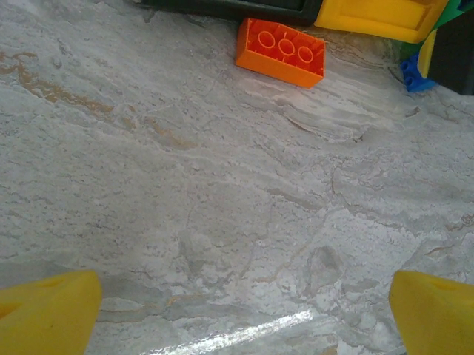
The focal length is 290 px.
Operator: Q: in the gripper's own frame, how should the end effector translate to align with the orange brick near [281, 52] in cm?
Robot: 2.6 right, then 6.4 up
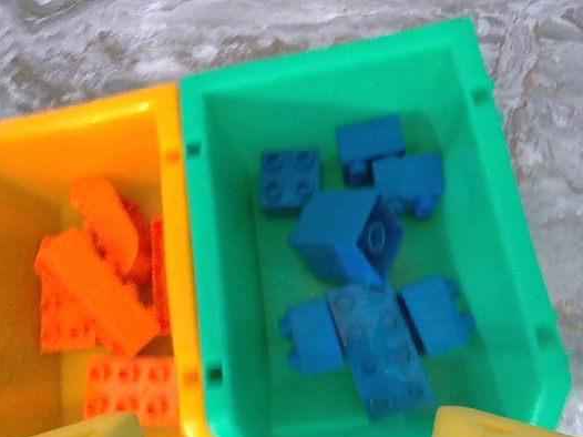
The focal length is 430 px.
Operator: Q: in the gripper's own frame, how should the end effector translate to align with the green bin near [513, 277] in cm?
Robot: 7.8 right, then 0.6 up
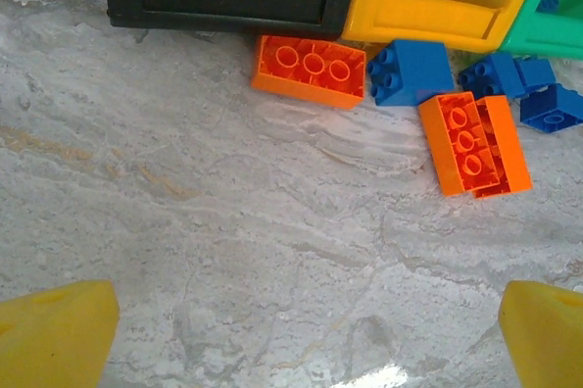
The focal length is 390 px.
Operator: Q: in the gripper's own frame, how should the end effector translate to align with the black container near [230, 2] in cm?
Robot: 3.9 left, then 6.0 up
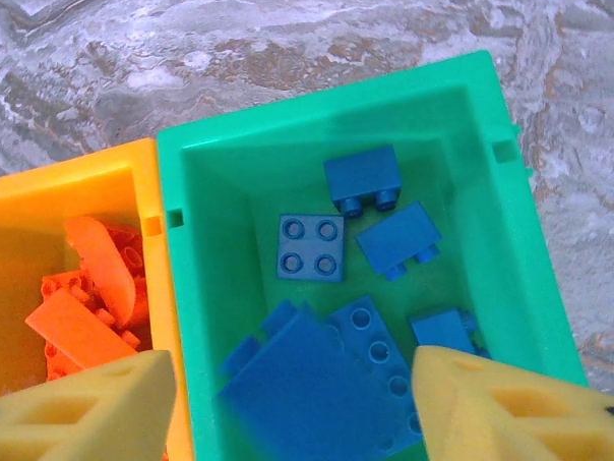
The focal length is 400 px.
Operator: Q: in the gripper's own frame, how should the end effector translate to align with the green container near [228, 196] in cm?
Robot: 2.9 left, then 0.3 up
